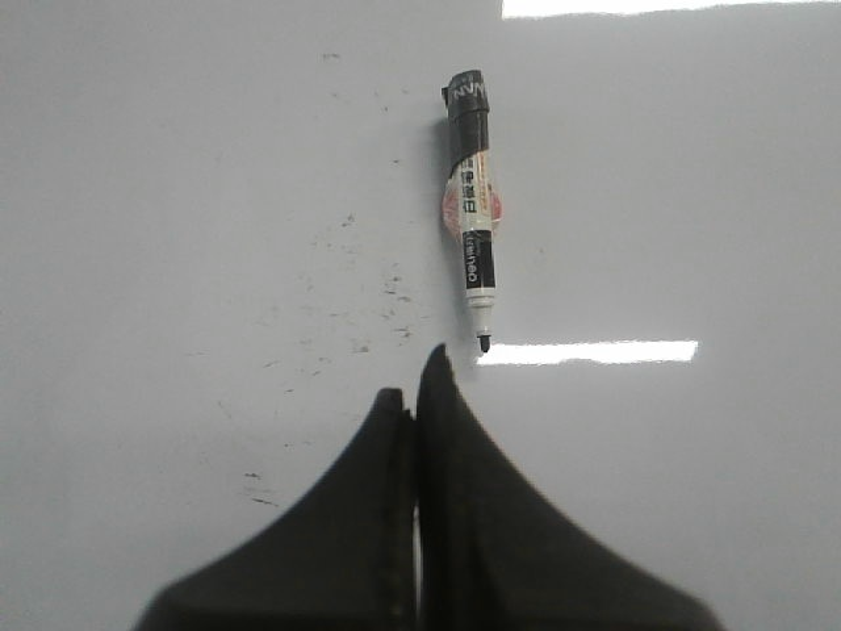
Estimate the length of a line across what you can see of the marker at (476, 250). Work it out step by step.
Real size ≈ 13.5 cm
Edge pixels: (457, 75), (487, 350)
Size in the image = √((487 - 457)² + (350 - 75)²) = 277 px
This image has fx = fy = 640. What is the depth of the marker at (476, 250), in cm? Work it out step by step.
Depth = focal length · real size / size in the image = 640 · 13.5 / 277 = 31.2 cm
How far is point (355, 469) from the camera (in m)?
0.091
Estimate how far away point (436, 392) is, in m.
0.115
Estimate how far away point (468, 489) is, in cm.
8.3
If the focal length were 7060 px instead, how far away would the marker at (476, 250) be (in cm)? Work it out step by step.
Depth = focal length · real size / size in the image = 7060 · 13.5 / 277 = 344.1 cm
